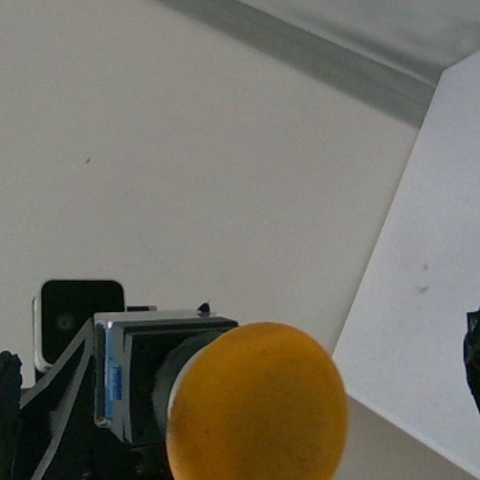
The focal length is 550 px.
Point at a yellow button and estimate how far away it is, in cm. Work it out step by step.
Pixel: (256, 424)
Opposite edges: (168, 427), (345, 427)
Span in pixels = 345 - 168 = 177 px
Physical span ~ 3.3 cm
Depth = focal length * physical span / span in pixels = 550 * 3.3 / 177 = 10.3 cm
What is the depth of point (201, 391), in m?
0.099
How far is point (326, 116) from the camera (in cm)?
79.3
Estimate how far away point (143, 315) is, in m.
0.159
